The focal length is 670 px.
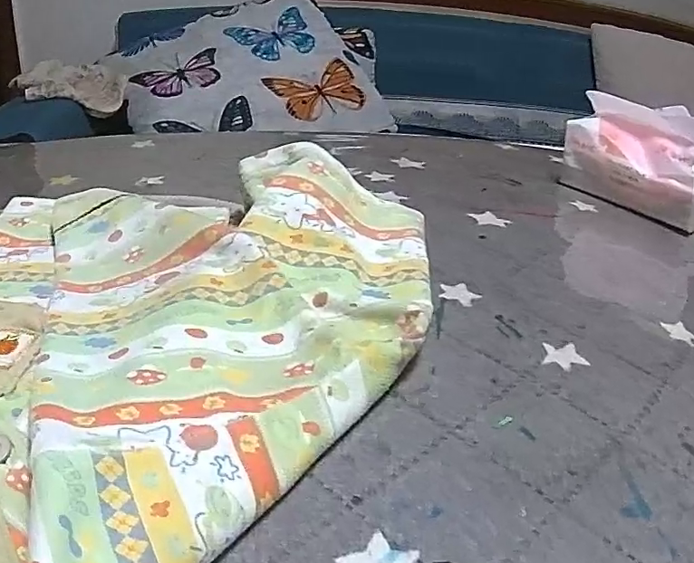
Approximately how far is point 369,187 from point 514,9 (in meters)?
1.961

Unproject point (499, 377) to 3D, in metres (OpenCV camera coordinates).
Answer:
(0.067, 0.039, 0.286)

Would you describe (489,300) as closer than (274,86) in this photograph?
Yes

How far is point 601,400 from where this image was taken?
276mm

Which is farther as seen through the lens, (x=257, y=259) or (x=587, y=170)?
(x=587, y=170)

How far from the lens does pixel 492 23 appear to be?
72.97 inches

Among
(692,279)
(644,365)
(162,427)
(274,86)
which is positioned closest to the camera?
(162,427)

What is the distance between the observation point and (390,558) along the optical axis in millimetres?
193

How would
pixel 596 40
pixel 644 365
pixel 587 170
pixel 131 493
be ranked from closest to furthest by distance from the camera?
pixel 131 493, pixel 644 365, pixel 587 170, pixel 596 40

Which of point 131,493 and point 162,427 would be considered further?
point 162,427

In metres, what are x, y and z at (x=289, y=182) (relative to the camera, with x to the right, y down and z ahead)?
(-0.031, -0.056, 0.379)

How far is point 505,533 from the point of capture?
20.5 centimetres

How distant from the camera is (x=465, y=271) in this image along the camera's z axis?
0.379 m

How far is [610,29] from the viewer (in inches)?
71.53

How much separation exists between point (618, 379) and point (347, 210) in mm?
181

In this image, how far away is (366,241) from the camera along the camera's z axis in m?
0.384

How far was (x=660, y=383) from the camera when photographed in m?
0.293

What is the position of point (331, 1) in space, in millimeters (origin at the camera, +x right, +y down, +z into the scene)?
(-12, -894, 2015)

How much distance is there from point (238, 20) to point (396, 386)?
159.7 centimetres

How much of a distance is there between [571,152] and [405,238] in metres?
0.230

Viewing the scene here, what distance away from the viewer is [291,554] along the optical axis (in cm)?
19.2

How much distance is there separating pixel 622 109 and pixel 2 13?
199.7 centimetres

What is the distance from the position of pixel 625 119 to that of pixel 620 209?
0.244 ft
